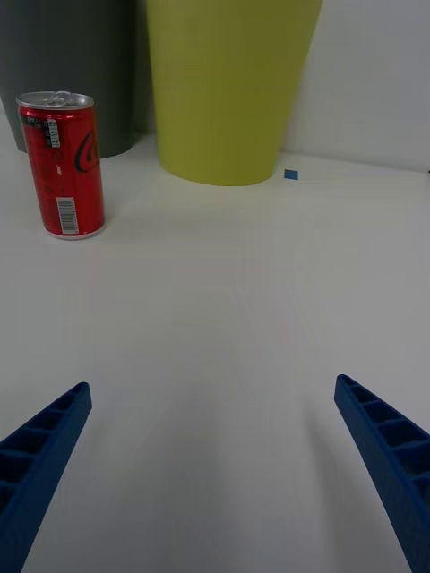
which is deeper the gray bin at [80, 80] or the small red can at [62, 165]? gray bin
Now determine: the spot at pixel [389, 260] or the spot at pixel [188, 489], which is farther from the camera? spot at pixel [389, 260]
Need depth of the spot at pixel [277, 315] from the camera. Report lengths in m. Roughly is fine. 0.25
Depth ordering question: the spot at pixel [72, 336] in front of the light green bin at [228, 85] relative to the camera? Yes
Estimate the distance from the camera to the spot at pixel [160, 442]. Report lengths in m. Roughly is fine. 0.17
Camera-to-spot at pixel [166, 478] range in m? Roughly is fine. 0.15
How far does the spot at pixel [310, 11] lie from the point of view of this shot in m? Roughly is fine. 0.33
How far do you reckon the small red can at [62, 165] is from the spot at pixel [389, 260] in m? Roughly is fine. 0.29
